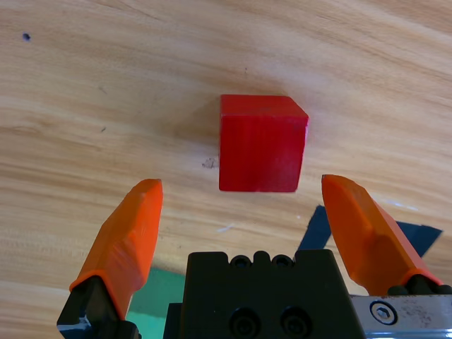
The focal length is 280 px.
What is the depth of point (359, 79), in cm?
15.5
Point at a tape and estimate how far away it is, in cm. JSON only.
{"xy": [318, 226], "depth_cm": 20.4}
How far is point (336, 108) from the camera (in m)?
0.162
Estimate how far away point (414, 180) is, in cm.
18.6
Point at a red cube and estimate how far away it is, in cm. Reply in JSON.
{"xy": [261, 145], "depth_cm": 12.9}
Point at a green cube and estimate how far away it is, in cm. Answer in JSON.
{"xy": [159, 289], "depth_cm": 20.7}
